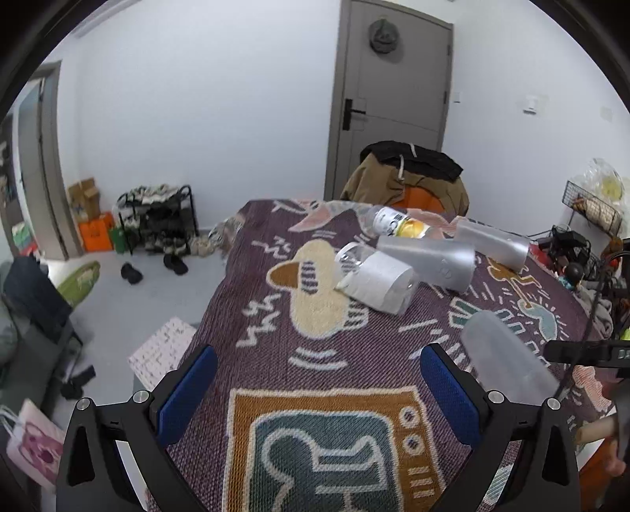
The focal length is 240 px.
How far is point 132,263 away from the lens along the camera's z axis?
1.542m

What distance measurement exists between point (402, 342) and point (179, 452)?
0.261m

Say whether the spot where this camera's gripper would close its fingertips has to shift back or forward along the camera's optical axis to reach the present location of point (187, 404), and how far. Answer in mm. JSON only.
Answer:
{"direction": "back", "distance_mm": 57}

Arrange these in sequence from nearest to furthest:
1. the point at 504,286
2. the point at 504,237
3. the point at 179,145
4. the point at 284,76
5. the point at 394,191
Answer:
the point at 504,286, the point at 504,237, the point at 394,191, the point at 284,76, the point at 179,145

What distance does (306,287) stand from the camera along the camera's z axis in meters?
0.338

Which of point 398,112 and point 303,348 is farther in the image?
point 398,112

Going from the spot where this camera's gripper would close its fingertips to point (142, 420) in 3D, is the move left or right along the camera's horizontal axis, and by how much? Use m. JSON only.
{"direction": "left", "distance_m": 0.055}

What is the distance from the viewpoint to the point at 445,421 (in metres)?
0.183

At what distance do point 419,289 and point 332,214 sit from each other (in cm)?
24.8

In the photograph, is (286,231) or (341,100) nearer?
(286,231)

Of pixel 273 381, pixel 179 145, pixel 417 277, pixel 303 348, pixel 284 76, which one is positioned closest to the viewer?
pixel 273 381

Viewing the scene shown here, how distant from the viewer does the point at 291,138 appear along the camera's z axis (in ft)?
4.879

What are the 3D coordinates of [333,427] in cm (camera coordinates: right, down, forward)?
(1.5, 13.6, 18.4)

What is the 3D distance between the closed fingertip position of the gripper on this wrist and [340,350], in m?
0.137

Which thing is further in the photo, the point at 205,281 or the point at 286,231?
the point at 205,281

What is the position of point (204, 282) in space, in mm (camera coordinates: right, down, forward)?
(-732, 59, 1460)

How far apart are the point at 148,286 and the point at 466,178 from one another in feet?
7.454

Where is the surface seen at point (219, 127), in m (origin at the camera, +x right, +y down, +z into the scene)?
(-0.680, -1.022, 1.366)

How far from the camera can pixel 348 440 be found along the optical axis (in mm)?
174

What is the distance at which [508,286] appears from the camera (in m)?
0.381

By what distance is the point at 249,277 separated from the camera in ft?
1.059

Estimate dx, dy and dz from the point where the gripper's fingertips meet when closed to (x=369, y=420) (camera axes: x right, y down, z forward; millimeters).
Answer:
(48, 99, 59)

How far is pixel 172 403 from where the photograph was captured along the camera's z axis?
0.213 feet

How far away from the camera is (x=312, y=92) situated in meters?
1.297

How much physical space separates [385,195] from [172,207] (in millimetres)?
1455

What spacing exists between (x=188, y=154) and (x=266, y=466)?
1.886 meters

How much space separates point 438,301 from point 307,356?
218 mm
